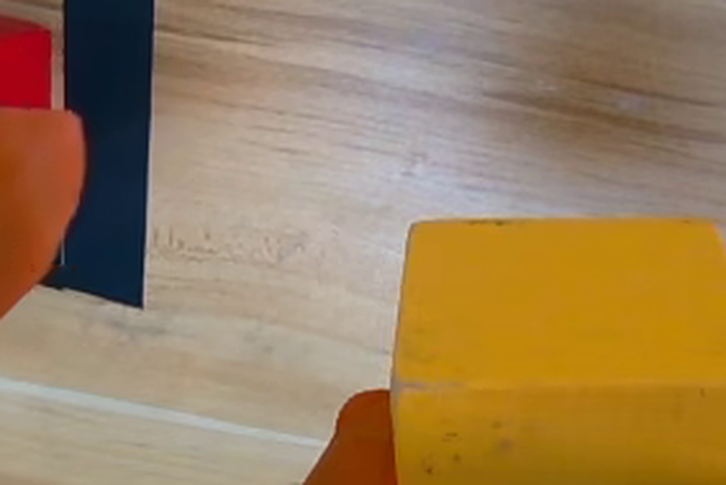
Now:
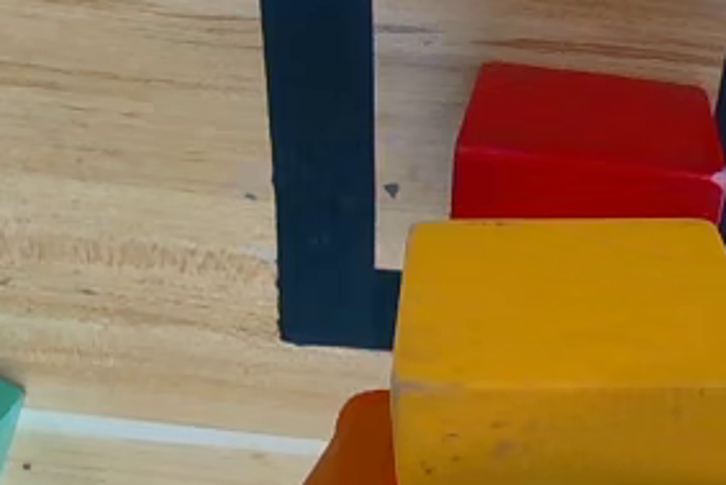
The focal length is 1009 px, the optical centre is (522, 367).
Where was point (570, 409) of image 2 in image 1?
moved
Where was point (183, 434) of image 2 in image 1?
out of view
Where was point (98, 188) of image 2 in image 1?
out of view
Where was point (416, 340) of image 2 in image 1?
moved
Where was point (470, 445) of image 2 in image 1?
moved
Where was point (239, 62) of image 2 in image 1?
out of view
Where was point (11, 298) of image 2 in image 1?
out of view
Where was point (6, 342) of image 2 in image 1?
out of view
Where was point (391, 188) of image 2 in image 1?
out of view
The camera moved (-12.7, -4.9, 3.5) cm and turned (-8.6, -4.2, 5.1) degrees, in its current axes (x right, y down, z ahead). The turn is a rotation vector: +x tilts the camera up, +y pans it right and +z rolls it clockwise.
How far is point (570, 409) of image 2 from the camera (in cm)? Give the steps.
In image 1: it moved, so can't triangulate
Depth by eye ≈ 11.0 cm
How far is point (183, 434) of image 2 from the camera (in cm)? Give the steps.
In image 1: out of view, so can't triangulate
Depth by eye ≈ 23.4 cm
